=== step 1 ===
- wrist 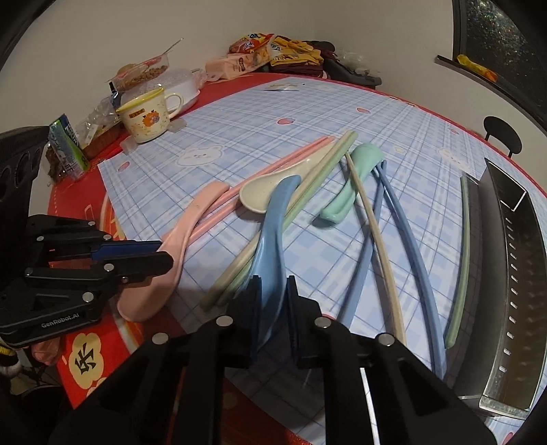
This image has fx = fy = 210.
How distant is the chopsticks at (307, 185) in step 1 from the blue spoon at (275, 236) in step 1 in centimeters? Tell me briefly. That's roughly 6.0 centimetres.
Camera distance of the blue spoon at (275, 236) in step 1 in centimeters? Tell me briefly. It's 14.3 centimetres away.
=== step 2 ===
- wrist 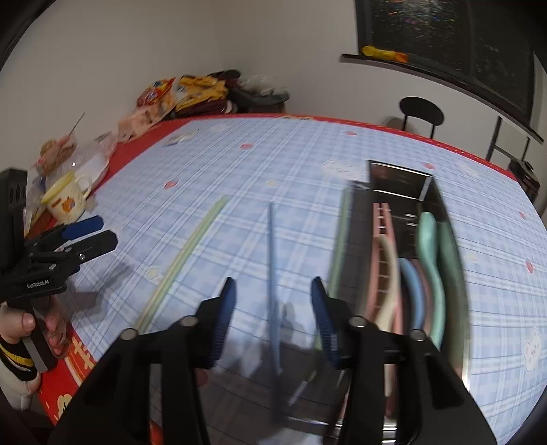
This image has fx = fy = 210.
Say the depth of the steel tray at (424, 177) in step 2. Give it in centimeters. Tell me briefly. The steel tray at (424, 177) in step 2 sits about 21.5 centimetres away.
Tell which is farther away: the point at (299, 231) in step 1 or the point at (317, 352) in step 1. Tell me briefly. It would be the point at (299, 231) in step 1.
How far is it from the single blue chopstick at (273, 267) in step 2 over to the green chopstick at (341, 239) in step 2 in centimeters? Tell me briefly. 7.6 centimetres
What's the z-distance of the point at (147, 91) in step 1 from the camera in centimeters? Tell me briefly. Close to 30.9 centimetres.
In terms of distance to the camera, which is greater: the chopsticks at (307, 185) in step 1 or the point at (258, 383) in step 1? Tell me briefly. The chopsticks at (307, 185) in step 1.
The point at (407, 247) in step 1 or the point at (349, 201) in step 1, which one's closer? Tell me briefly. The point at (407, 247) in step 1 is nearer the lens.
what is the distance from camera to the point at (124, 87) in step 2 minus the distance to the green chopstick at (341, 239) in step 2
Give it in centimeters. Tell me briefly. Roughly 35.6 centimetres.
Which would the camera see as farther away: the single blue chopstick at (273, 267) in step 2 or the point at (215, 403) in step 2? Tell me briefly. The more distant is the single blue chopstick at (273, 267) in step 2.
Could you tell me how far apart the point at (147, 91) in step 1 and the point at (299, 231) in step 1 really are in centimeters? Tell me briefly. Approximately 42.5 centimetres.
